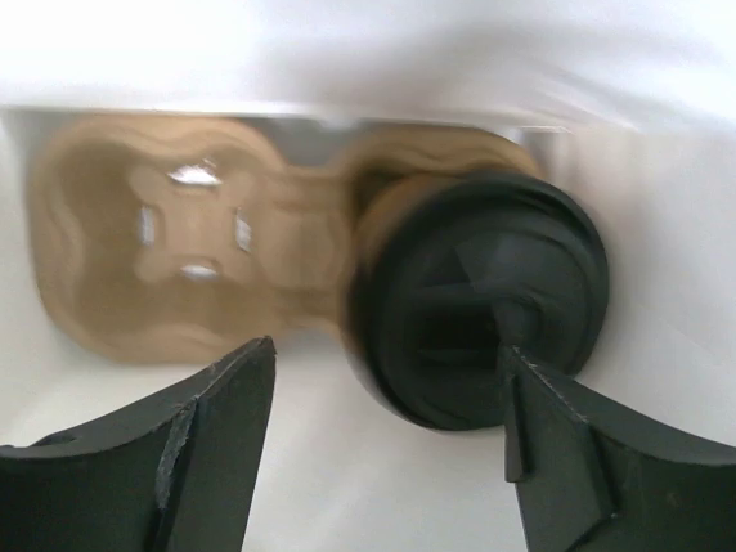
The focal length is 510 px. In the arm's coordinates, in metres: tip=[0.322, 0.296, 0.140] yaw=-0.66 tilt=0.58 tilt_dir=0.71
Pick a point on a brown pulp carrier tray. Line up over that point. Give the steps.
Brown pulp carrier tray: pixel (183, 243)
Going straight down, the gripper lands at: (383, 352)
Gap right in the picture ≈ -0.083 m
Gap up in the picture ≈ 0.011 m
Picture right, in the arm's axes = (cos(yaw), sin(yaw)) = (cos(-0.66), sin(-0.66)) = (0.790, -0.613)
Picture up, in the arm's axes = (-sin(yaw), cos(yaw)) = (0.613, 0.790)
Move = gap right × picture right + gap up × picture up = -0.083 × (0.790, -0.613) + 0.011 × (0.613, 0.790) = (-0.059, 0.060) m
Goal = tip + move = (0.322, 0.296) + (-0.059, 0.060) = (0.263, 0.356) m
Distance to move = √((-0.059)² + 0.060²) = 0.084 m
Lined up already (within 0.02 m)? 0.084 ≥ 0.02, so no
